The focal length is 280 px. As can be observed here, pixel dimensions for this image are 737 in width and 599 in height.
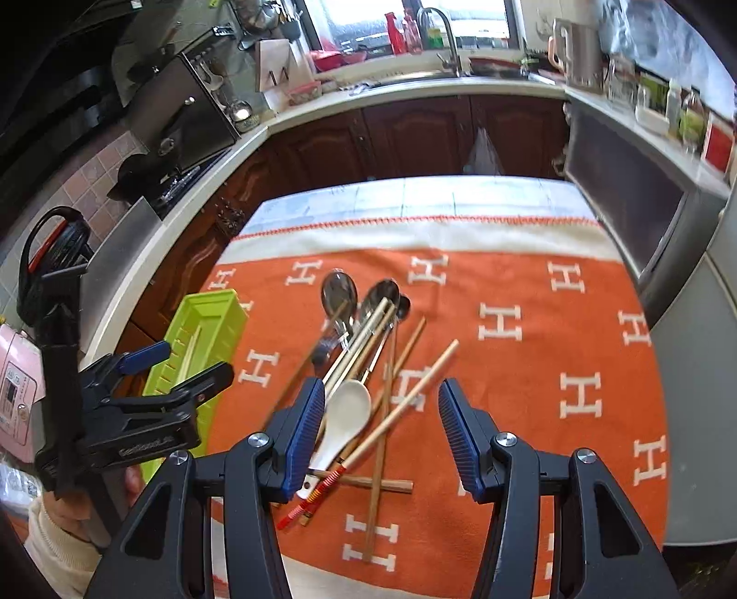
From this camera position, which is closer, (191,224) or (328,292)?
(328,292)

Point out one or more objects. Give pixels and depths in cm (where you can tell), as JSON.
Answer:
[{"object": "white ceramic spoon", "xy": [343, 422], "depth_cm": 24.1}, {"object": "grey appliance", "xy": [691, 322]}]

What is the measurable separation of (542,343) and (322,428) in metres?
0.230

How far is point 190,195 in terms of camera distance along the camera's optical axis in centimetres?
54.3

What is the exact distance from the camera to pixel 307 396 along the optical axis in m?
0.105

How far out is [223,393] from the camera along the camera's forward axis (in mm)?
300

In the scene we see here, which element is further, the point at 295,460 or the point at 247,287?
the point at 247,287

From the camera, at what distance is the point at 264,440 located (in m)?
0.077

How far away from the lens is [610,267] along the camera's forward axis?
27.9 cm

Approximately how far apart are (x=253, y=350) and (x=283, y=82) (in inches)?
50.44

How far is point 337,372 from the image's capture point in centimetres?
27.0

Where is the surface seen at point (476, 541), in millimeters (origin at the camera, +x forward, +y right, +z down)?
(164, 76, 180)

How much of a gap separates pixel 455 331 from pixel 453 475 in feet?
0.466

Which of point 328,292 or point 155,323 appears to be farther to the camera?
point 155,323

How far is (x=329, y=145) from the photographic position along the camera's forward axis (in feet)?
2.896

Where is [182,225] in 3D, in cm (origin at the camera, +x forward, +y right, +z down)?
(49.9, -44.7, -20.4)

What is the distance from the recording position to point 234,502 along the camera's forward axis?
0.051 meters

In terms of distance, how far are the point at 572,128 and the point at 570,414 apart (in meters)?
0.983
